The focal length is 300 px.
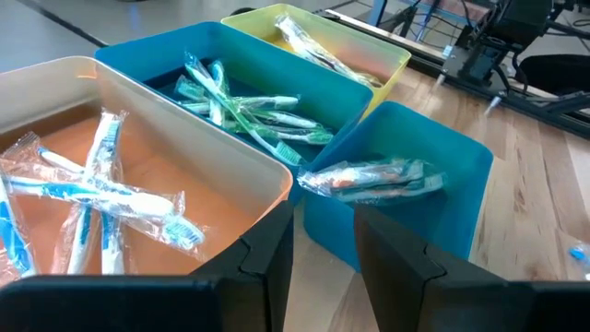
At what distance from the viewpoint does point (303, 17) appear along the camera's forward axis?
1.772 ft

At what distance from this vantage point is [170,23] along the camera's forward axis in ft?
8.71

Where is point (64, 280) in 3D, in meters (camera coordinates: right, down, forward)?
(-0.028, 0.013, 0.035)

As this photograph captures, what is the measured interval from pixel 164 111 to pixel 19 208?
126 millimetres

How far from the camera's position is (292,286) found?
0.754 ft

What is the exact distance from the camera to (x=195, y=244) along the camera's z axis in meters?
0.21

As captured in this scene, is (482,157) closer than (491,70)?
Yes

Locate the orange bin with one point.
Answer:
[139,182]

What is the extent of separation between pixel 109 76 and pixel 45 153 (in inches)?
3.51

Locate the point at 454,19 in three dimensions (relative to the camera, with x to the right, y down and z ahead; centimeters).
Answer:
(73.1, -69.0, 137.4)

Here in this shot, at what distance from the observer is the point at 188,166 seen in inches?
11.26

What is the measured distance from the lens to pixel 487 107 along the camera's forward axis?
0.54m

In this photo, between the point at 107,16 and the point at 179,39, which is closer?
the point at 179,39

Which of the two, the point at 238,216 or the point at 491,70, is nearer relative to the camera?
the point at 238,216

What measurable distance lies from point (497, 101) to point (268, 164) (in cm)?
51.2

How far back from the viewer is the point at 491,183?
1.237 feet

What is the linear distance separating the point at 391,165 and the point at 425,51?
0.52m

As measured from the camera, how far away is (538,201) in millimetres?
365
